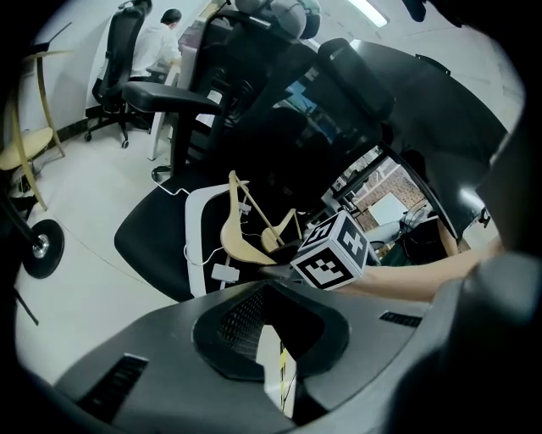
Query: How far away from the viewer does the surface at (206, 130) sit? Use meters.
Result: 0.512m
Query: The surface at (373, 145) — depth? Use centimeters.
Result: 42.8cm
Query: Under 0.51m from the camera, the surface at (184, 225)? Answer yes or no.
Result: yes
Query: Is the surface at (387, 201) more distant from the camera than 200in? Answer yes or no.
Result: no
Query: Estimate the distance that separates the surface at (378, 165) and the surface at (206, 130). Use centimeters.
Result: 92.4cm
